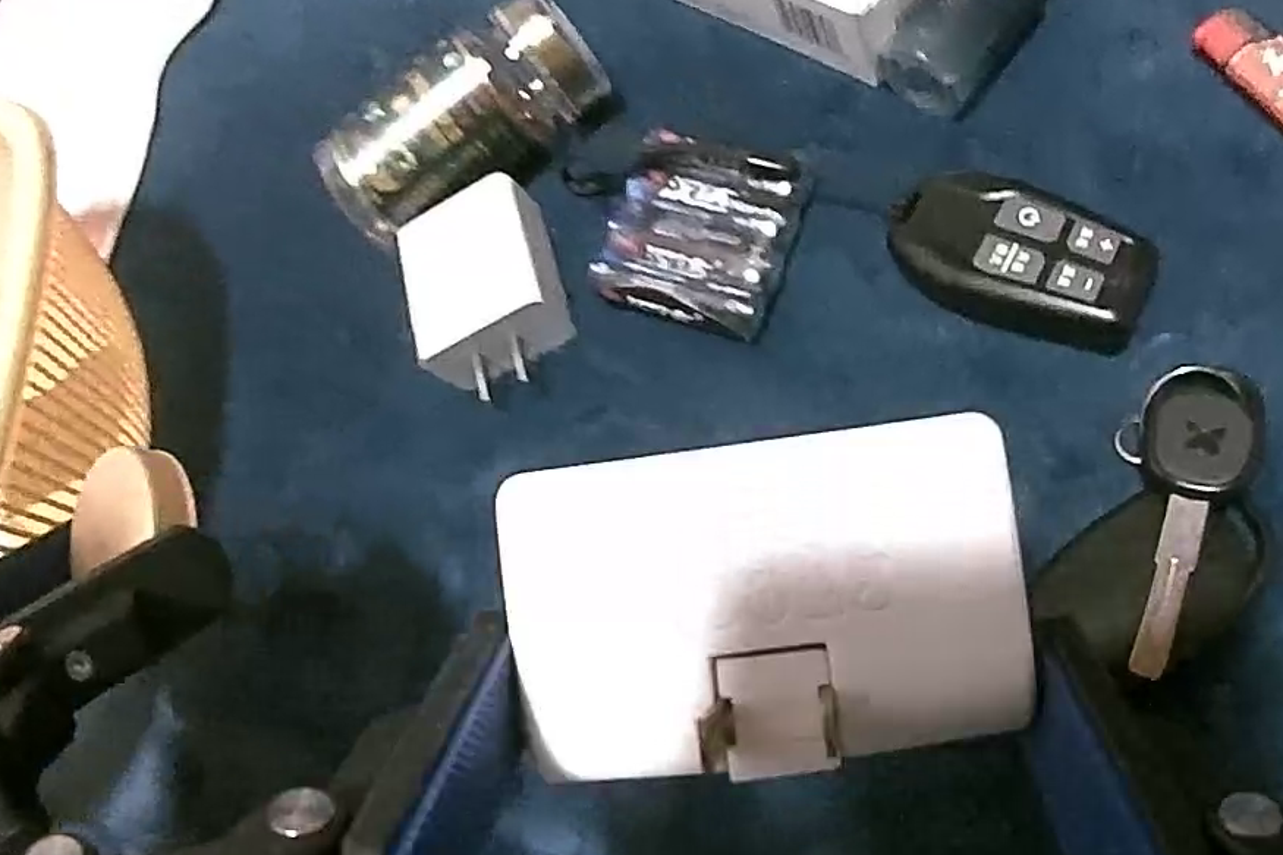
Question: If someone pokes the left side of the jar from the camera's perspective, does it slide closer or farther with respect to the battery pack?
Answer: closer

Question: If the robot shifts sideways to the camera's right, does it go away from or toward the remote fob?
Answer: toward

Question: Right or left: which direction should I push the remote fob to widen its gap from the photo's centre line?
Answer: right

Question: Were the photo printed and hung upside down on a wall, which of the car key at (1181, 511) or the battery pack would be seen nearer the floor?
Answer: the battery pack

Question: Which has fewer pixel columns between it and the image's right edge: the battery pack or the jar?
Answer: the battery pack

